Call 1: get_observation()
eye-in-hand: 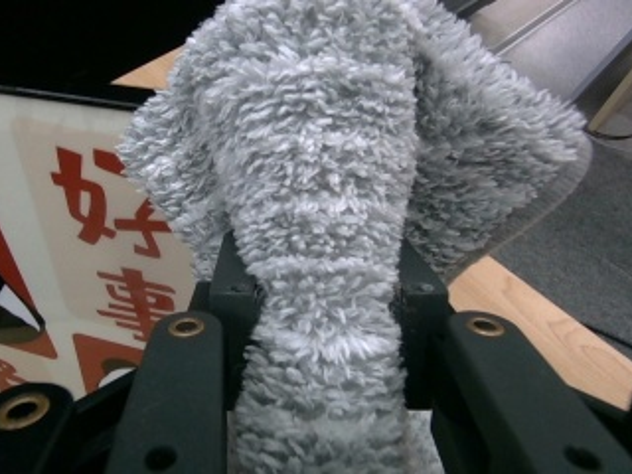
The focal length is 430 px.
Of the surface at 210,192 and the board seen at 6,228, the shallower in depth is the surface at 210,192.
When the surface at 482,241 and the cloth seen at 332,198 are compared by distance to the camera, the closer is the cloth seen at 332,198.
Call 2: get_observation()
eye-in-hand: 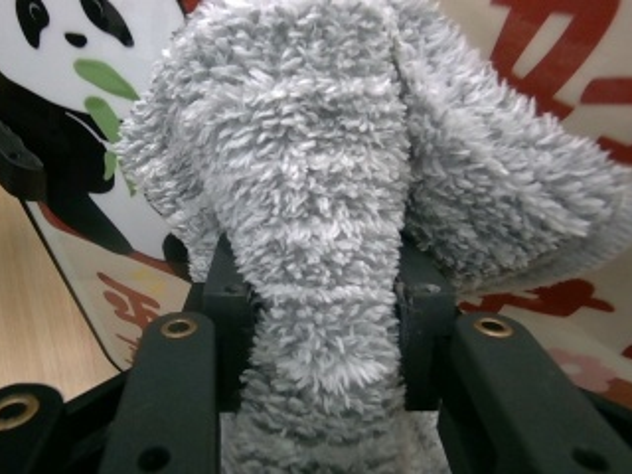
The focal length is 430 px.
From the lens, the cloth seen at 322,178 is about eight centimetres away.
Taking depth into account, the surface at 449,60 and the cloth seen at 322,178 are three centimetres apart.
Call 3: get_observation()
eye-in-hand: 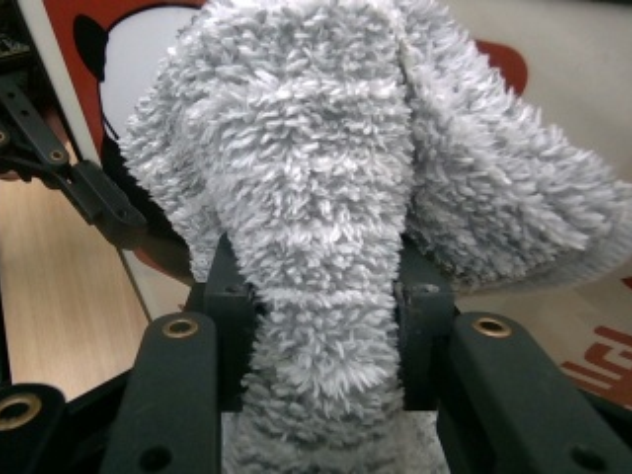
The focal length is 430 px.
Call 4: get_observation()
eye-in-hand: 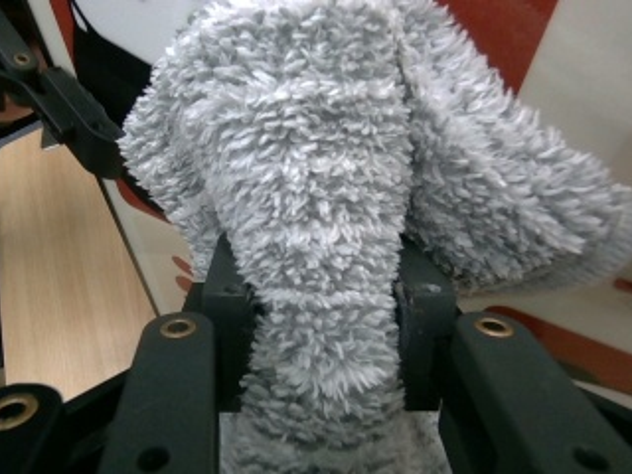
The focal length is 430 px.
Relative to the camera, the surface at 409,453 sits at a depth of eight centimetres.
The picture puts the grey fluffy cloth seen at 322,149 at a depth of eight centimetres.
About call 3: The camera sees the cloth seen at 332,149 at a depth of eight centimetres.
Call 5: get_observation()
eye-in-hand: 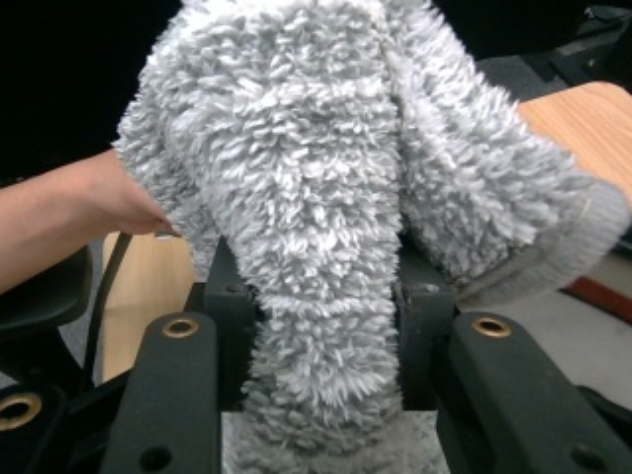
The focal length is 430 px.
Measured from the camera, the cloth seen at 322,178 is eight centimetres away.
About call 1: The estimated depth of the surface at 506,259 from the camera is one hundred nineteen centimetres.
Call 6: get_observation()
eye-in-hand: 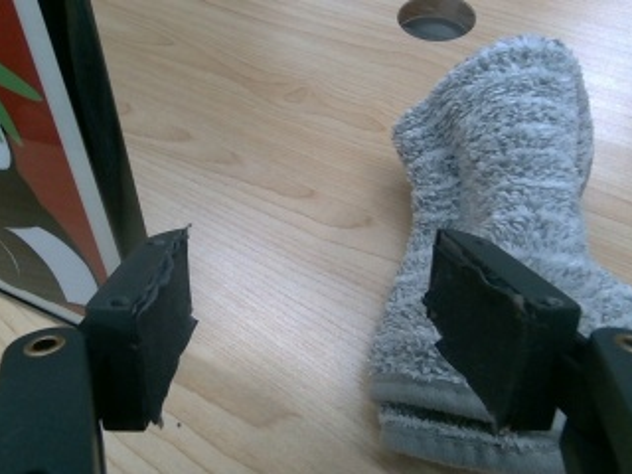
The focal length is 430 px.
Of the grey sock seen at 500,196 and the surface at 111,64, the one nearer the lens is the grey sock seen at 500,196.
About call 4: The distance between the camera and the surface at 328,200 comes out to eight centimetres.
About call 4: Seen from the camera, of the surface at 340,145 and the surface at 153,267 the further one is the surface at 153,267.
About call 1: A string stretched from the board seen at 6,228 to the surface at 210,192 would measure twelve centimetres.
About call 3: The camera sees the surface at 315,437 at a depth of eight centimetres.
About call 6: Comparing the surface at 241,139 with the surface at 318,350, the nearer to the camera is the surface at 318,350.
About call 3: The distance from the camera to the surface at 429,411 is nine centimetres.
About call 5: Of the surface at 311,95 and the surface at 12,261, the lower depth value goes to the surface at 311,95.
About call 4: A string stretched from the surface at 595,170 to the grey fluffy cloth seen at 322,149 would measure four centimetres.
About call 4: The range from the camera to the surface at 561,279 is nine centimetres.
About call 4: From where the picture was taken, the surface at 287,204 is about eight centimetres away.
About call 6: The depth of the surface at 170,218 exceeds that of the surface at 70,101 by ten centimetres.
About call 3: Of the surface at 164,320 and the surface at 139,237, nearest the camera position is the surface at 164,320.
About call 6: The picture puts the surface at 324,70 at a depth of twenty-seven centimetres.
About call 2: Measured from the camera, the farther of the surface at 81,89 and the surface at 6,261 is the surface at 6,261.
